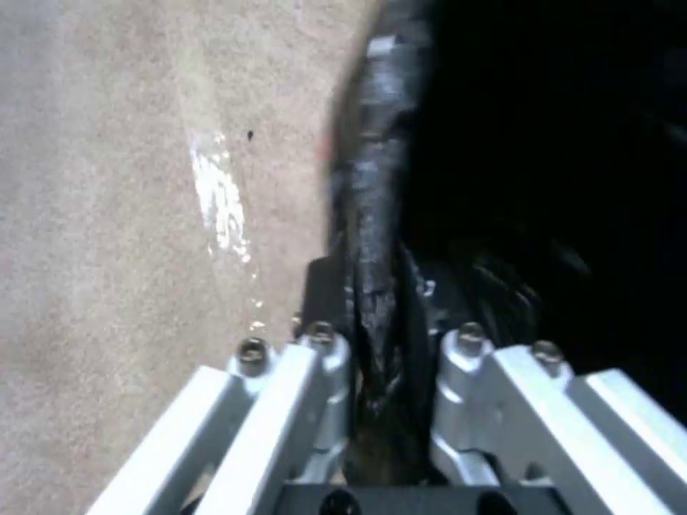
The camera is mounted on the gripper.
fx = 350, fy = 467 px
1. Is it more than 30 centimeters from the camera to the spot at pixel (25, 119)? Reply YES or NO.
YES
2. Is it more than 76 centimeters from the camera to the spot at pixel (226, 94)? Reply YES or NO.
NO
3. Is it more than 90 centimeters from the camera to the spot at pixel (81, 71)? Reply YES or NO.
NO
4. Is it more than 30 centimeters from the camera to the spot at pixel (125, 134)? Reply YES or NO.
YES
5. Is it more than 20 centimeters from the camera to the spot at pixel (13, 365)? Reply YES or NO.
YES
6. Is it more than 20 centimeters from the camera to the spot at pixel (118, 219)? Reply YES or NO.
YES
